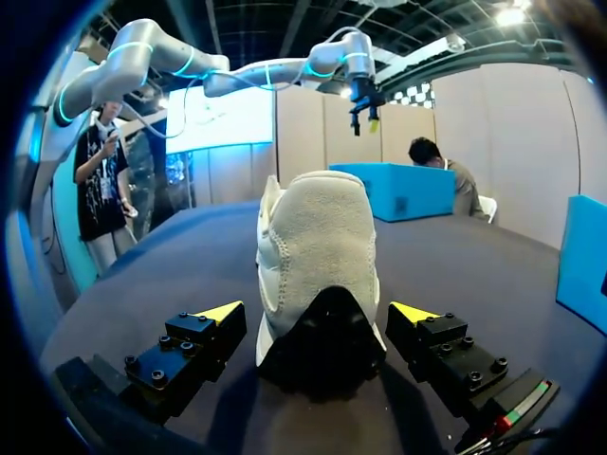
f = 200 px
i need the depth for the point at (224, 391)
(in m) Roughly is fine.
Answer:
0.09
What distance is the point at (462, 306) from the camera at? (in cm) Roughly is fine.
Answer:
16
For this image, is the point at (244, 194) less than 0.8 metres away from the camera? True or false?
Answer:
false
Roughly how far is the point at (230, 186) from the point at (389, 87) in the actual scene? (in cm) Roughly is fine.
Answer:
505
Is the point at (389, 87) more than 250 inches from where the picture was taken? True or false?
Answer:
false
